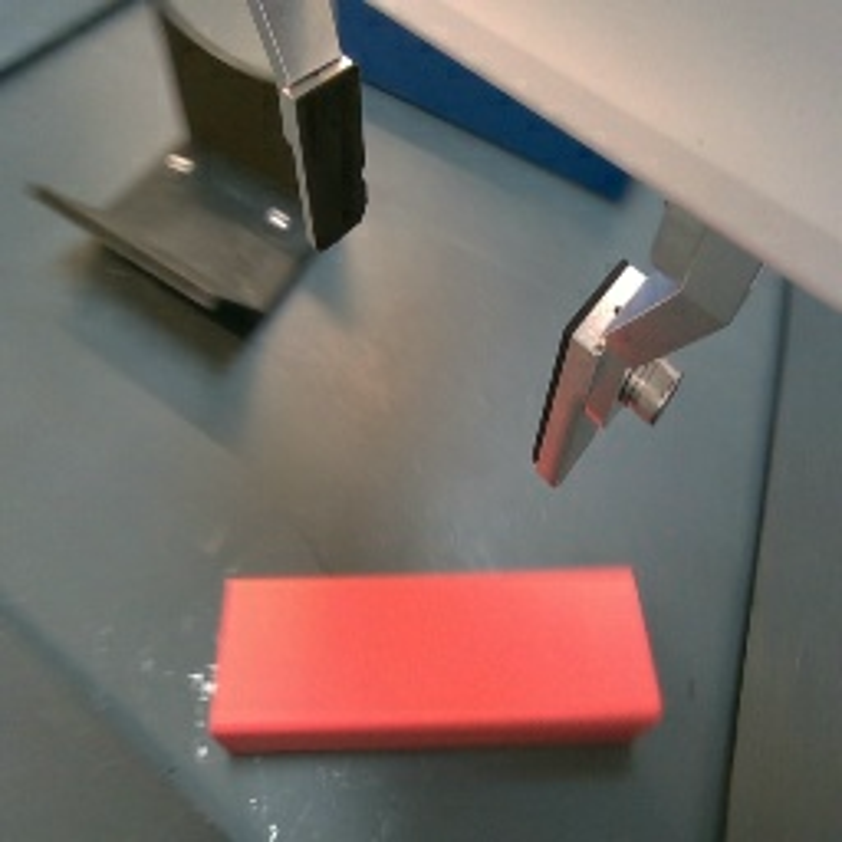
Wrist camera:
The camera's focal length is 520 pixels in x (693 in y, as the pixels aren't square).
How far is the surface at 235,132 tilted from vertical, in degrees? 2°
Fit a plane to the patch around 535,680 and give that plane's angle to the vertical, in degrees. 89°
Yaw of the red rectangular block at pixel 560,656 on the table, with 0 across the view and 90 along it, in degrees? 2°
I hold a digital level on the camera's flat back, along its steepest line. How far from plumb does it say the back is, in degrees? 54°
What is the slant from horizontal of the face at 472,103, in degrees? 88°
